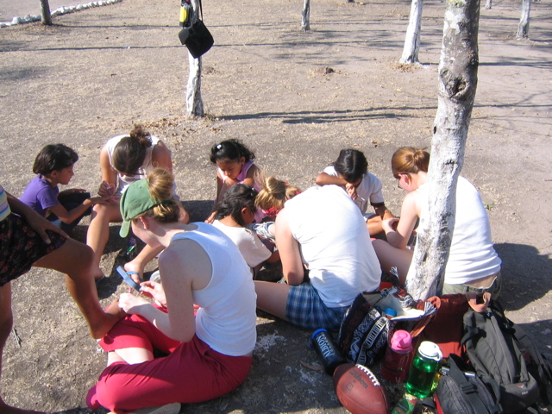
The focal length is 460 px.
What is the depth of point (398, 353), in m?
2.574
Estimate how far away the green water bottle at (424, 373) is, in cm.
247.1
